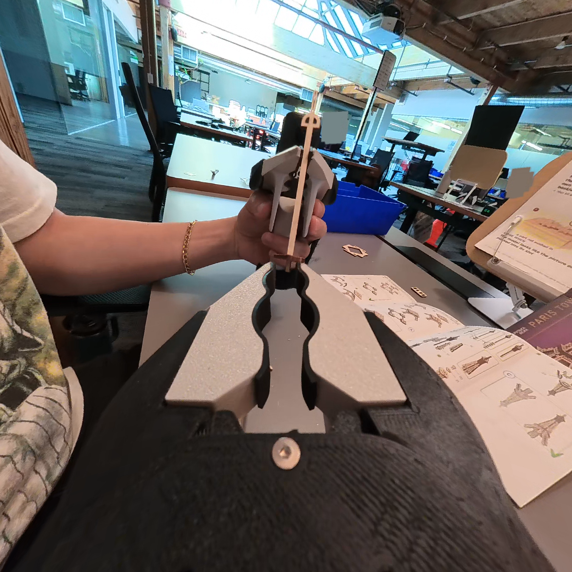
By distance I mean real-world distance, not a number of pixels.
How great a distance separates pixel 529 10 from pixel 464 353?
22.691ft

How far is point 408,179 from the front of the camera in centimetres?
441.7

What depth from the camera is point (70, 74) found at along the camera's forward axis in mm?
3973

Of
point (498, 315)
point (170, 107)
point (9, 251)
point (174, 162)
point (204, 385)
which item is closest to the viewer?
point (204, 385)

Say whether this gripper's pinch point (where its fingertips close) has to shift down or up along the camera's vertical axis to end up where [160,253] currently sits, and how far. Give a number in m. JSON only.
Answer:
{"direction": "up", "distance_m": 0.026}

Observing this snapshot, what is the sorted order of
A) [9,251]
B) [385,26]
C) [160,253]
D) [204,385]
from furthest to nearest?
[385,26], [160,253], [9,251], [204,385]

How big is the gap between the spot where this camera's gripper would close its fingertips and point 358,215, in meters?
0.57

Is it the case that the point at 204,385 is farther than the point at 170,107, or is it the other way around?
the point at 170,107

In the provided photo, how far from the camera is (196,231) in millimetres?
299

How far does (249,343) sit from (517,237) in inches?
20.52

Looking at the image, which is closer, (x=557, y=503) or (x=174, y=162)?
(x=557, y=503)

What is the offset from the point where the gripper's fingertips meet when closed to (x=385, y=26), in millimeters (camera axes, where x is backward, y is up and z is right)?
(-3770, 4230, 1634)

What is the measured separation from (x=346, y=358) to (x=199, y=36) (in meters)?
7.24

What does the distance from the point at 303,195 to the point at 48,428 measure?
10.36 inches

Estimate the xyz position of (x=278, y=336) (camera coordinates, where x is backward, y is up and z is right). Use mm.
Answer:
(-289, -61, -8)

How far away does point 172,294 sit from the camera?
12.03 inches

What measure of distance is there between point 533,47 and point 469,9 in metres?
1.87

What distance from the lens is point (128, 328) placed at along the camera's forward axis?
1.05 metres

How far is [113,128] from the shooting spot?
16.081 feet

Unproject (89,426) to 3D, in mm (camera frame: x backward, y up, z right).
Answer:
(-224, -131, -183)

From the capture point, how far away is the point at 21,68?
11.543 feet

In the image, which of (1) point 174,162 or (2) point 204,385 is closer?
(2) point 204,385

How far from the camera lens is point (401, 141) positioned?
4.68 metres

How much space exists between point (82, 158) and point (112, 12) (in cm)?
366.6

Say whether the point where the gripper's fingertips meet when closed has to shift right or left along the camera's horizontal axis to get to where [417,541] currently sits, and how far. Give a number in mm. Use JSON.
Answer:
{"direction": "right", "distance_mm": 21}

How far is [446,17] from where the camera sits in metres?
4.28

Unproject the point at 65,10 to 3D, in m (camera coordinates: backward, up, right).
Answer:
(-3.776, 4.334, -3.466)
